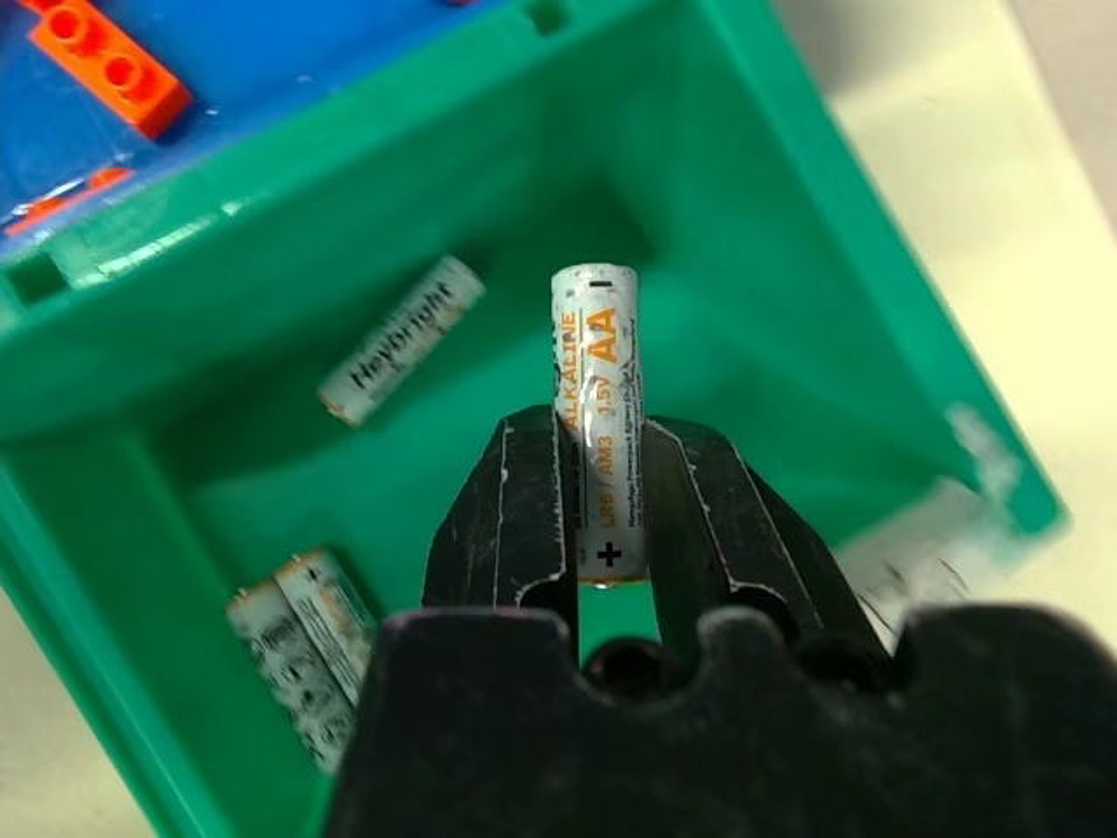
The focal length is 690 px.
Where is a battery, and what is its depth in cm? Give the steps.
Pixel: (599, 384)
Edges: (594, 264), (606, 583)
Apparent size = sqrt((606 - 594)^2 + (583 - 264)^2) = 319 px
Actual size: about 4.8 cm
Distance = focal length * actual size / apparent size = 690 * 4.8 / 319 = 10.4 cm
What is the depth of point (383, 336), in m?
0.170
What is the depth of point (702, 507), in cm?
7.3
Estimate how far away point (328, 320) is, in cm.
16.8
